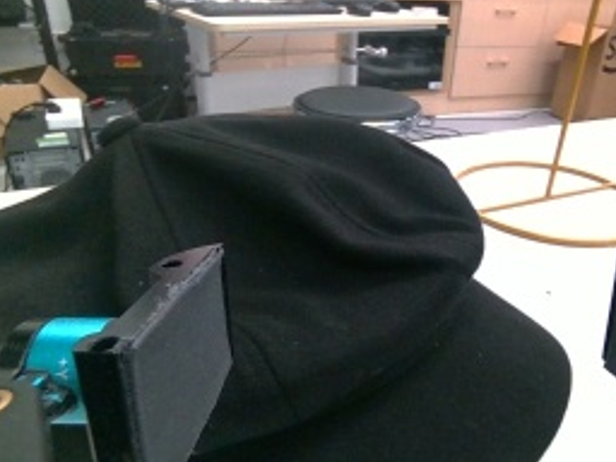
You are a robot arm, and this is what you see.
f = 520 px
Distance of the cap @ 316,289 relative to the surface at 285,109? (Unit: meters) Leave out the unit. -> 1.898
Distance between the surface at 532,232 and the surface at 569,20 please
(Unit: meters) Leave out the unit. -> 3.261
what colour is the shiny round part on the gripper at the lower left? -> it's a bright teal blue.
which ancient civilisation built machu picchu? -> the inca built machu picchu in the 15th century.
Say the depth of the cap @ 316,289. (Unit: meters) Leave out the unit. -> 0.204
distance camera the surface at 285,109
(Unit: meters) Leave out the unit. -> 2.037
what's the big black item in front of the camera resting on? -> it's resting on a white table.
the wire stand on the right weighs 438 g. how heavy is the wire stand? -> 438 g
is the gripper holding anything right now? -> doesn't look like it
